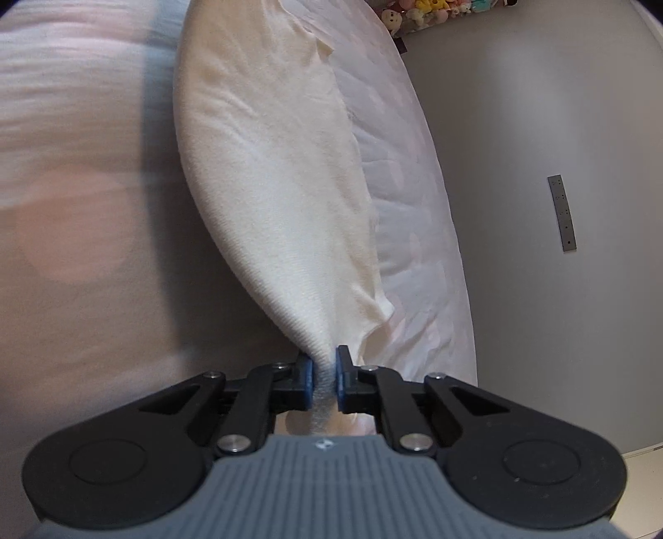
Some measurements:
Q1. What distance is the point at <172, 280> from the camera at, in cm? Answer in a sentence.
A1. The point at <172, 280> is at a depth of 16.6 cm.

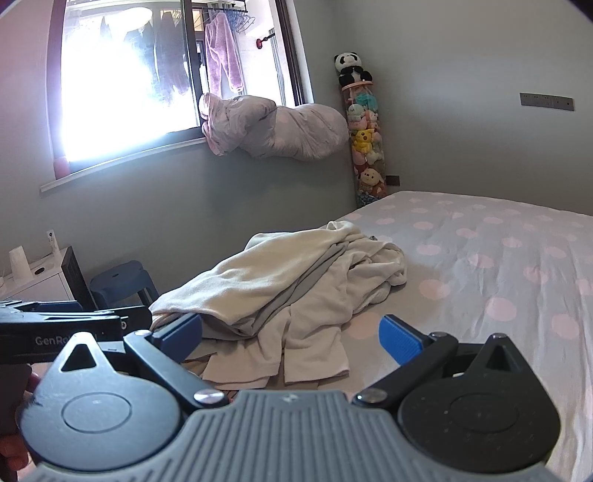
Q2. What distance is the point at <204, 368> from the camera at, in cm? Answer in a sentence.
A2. The point at <204, 368> is at a depth of 37.2 cm.

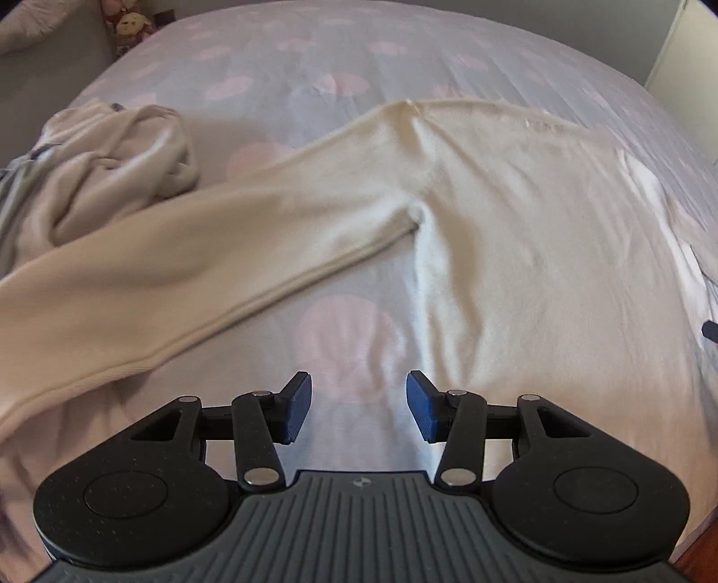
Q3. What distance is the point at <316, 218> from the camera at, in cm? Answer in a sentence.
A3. The point at <316, 218> is at a depth of 25.6 cm.

